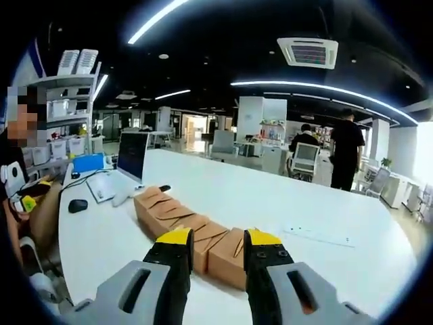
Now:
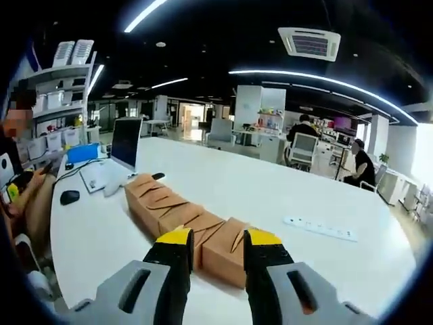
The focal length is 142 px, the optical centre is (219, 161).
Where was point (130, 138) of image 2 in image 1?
[136, 151]
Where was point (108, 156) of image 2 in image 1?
[114, 167]
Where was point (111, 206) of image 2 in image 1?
[120, 216]
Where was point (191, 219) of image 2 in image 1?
[198, 228]
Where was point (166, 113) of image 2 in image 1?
[169, 124]
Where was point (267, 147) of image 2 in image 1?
[269, 158]
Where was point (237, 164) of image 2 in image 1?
[240, 176]
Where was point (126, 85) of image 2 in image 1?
[129, 96]
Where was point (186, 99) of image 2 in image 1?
[189, 111]
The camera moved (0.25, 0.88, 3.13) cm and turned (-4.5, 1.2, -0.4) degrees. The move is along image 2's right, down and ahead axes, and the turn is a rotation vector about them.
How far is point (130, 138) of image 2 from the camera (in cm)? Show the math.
Match in image 1: (136, 151)
Lens distortion: too large to triangulate
Estimated depth ≈ 58.3 cm
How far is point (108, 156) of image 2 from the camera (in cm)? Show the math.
Match in image 1: (114, 167)
Lens distortion: too large to triangulate
Estimated depth ≈ 75.6 cm
